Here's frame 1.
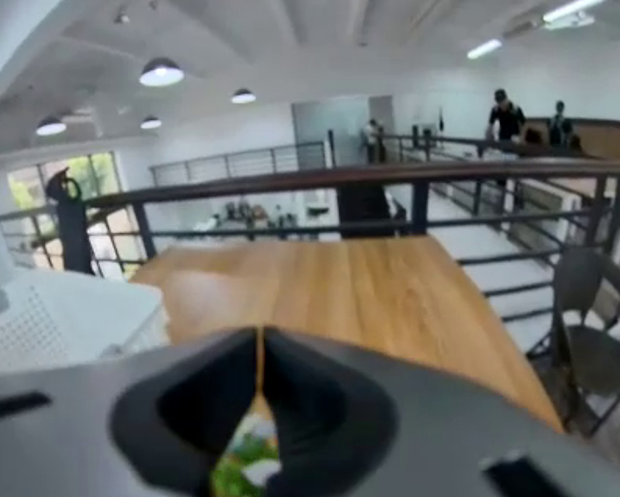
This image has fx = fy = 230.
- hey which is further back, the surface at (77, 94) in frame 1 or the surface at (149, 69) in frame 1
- the surface at (77, 94) in frame 1
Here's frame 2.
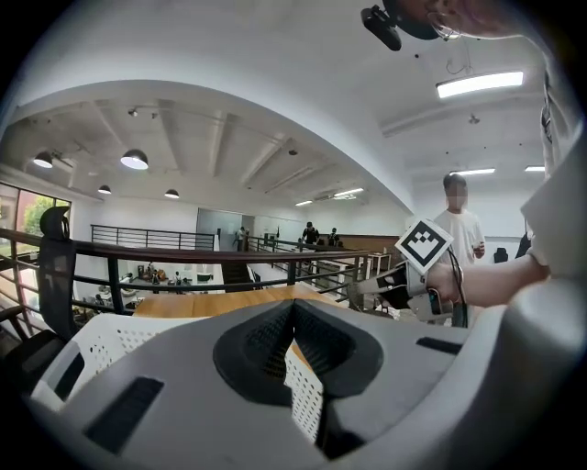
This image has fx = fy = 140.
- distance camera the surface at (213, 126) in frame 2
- 2.71 m
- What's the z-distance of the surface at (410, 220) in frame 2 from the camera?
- 3.81 m
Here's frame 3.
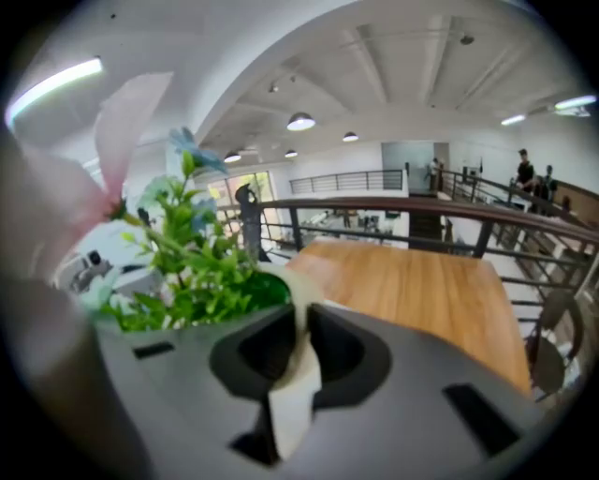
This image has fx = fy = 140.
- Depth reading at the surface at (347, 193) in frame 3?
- 6.26 m
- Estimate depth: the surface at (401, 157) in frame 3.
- 4.66 m
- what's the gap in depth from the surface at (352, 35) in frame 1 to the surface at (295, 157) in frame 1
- 2.27 m
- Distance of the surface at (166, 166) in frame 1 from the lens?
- 6.14 m
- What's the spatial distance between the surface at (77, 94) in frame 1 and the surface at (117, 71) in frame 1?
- 1.26 m
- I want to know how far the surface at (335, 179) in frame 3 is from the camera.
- 6.37 m
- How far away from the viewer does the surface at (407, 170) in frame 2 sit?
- 3.23 m
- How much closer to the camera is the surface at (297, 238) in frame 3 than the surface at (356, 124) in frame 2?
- 0.52 m
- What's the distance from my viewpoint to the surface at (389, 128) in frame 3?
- 4.12 m
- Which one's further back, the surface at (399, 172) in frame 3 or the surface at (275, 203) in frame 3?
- the surface at (399, 172) in frame 3
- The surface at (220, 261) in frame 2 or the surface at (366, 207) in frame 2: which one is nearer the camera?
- the surface at (220, 261) in frame 2
